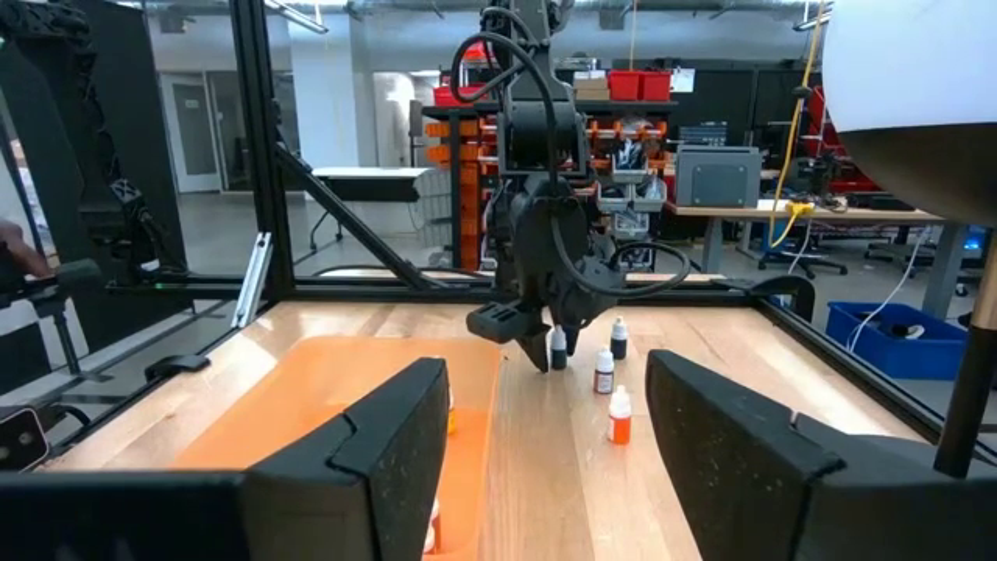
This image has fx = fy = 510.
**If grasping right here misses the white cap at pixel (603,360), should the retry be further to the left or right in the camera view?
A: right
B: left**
A

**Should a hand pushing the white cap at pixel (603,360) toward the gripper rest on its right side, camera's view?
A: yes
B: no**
A

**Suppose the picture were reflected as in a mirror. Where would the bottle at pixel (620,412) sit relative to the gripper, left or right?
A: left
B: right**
A

